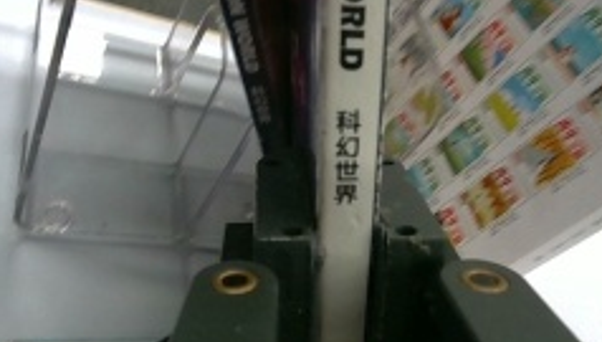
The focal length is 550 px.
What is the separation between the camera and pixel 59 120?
0.929 feet

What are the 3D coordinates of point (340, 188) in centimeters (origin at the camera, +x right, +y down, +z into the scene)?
(0.5, 0.2, 7.8)

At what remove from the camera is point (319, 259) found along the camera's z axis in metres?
0.081

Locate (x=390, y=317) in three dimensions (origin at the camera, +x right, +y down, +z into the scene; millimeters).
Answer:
(13, 21, 81)

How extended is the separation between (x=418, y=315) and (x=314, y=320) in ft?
0.050

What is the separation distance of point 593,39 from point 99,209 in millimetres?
238

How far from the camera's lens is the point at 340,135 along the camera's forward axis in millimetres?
76

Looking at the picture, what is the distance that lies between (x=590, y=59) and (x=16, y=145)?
0.880 ft

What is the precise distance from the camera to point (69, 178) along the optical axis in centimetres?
26.5

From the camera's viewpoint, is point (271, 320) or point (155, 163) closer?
point (271, 320)

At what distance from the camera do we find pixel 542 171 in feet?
0.835

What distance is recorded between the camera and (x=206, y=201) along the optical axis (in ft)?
0.947

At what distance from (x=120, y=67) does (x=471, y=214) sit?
0.219m

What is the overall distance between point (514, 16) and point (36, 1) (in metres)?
0.276

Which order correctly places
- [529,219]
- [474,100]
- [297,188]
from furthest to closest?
[474,100] > [529,219] > [297,188]

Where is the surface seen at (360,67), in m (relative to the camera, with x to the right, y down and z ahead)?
(0.008, -0.014, 0.072)

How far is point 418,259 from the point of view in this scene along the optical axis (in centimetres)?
7.9

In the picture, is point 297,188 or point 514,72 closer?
point 297,188

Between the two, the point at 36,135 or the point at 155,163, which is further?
the point at 155,163

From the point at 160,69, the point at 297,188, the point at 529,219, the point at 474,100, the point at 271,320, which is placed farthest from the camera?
the point at 160,69

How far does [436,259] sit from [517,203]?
0.201 metres

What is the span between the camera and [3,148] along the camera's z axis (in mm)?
258

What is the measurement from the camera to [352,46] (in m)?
0.071
